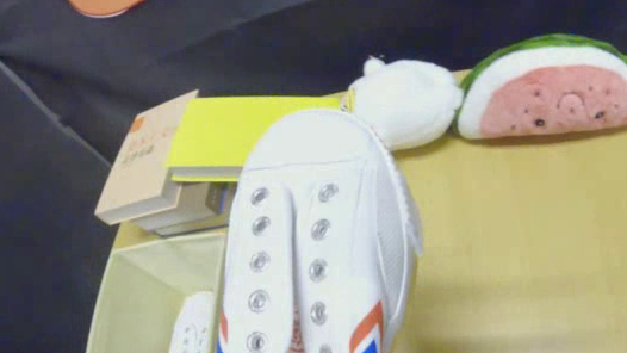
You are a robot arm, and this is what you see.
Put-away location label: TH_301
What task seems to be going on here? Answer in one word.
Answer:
Packing
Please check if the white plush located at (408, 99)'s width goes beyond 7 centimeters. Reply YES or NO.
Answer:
YES
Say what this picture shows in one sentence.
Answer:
A white canvas shoe is seen close up above a yellowish table, with an open box, some stacked boxes or books and plush toys around it.
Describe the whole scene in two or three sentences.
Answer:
A white shoe with metal eyelets and red and blue markings fills the middle of the view, next to an open pale box with another white shoe partly visible inside. Behind it are a bright yellow box-like item, a stack of tan and grey items, a white plush and a watermelon slice plush on a yellowish table. Dark fabric covers the area beyond the table.
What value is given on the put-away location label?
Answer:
The put-away location label gives TH_301.
